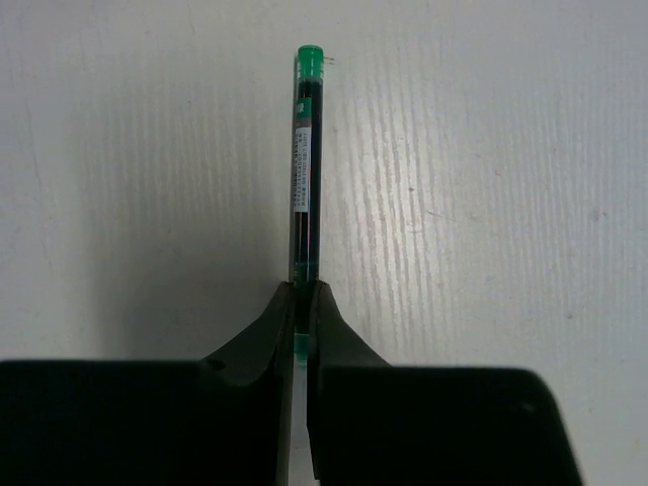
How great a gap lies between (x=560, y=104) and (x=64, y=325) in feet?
0.68

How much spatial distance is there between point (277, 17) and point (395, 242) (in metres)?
0.09

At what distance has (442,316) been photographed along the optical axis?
0.506ft

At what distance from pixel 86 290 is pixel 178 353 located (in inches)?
1.62

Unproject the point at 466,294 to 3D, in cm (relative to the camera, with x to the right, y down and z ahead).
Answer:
(5.5, 1.8, 15.4)

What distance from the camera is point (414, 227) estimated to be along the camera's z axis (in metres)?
0.15

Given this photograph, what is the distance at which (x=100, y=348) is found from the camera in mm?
147

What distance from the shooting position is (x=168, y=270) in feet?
0.48

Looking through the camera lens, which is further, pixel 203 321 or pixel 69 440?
pixel 203 321

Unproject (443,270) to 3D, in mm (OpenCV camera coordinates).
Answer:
(46, 8, 153)

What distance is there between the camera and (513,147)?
15.1cm

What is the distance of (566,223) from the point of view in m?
0.15

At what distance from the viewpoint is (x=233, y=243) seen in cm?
14.7

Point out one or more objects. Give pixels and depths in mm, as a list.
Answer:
- green pen [306, 152]: 141 mm

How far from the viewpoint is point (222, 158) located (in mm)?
145

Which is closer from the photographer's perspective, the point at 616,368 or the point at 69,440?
the point at 69,440

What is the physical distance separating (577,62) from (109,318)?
202 mm
